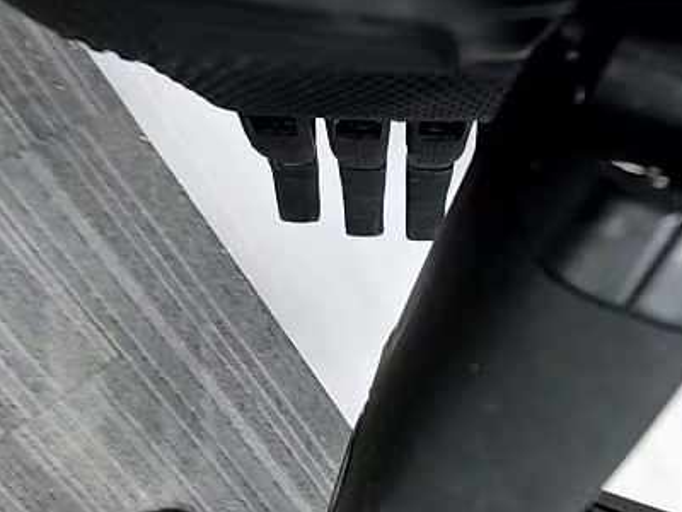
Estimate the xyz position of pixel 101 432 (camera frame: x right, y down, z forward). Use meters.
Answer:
(-0.236, 0.176, 0.543)

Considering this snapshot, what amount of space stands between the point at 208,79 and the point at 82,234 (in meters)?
0.534

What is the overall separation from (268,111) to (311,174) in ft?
0.239

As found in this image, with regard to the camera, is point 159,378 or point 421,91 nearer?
point 421,91

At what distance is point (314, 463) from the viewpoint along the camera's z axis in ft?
2.028

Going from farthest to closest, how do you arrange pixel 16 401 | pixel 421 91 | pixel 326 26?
pixel 16 401
pixel 421 91
pixel 326 26

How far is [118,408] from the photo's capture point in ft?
1.807

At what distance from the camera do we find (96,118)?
560 mm

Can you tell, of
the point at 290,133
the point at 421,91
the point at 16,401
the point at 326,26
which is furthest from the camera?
the point at 16,401

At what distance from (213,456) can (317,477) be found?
0.126 meters

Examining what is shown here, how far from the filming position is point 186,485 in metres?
0.567

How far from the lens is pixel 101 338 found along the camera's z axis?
1.805 feet

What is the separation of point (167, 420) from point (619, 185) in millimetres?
593

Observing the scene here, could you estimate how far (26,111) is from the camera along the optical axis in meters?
0.538

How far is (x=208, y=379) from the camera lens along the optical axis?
0.583 meters

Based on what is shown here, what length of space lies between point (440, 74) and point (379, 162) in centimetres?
6.8

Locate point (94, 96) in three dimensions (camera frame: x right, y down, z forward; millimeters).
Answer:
(-247, -162, 561)

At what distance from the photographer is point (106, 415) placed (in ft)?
1.793

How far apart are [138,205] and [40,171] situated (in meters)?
0.089

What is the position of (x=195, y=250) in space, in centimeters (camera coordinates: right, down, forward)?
(-15.7, -0.7, 58.8)

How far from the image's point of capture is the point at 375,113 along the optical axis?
8.1 centimetres

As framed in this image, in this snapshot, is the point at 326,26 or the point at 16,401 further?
the point at 16,401

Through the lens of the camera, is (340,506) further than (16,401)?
No
